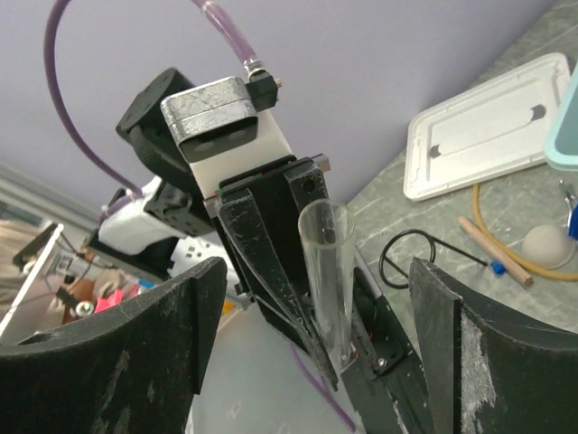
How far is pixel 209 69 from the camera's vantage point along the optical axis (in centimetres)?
65.5

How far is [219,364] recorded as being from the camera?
2.863 feet

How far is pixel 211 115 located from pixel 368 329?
1.648 ft

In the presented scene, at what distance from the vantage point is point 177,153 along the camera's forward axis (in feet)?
0.952

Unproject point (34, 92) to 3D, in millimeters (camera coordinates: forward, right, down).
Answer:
(640, -385, -190)

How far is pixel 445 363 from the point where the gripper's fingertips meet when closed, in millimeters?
64

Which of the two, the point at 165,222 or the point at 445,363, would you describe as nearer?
the point at 445,363

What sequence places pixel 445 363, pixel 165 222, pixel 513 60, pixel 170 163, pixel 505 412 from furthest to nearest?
pixel 513 60 → pixel 165 222 → pixel 170 163 → pixel 445 363 → pixel 505 412

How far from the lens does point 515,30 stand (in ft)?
2.354

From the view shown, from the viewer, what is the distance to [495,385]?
6.5 cm

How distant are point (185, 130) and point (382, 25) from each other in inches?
23.68

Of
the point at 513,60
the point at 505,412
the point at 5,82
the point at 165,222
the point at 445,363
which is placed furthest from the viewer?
the point at 513,60

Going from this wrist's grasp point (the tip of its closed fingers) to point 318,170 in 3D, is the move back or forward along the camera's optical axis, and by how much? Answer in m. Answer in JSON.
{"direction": "forward", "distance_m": 0.077}

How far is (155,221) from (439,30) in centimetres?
60.6

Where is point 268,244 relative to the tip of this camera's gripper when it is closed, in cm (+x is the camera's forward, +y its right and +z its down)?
(7.7, -2.2, -0.2)

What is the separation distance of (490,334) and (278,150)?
0.187 meters

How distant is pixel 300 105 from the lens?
2.357ft

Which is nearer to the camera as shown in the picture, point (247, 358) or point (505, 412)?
point (505, 412)

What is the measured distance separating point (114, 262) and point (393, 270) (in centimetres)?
41.8

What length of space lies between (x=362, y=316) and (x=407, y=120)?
16.30 inches

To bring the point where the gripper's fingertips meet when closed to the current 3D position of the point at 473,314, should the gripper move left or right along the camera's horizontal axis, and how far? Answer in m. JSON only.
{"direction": "right", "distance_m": 0.029}

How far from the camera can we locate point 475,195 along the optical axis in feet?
1.944

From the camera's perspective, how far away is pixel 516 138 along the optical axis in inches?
23.16

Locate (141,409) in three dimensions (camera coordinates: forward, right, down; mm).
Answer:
(87, -31, 41)

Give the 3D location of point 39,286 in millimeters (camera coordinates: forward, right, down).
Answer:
(912, -538, 150)

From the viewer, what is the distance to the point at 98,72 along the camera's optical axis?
0.632m

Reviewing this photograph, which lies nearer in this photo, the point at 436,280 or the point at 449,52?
the point at 436,280
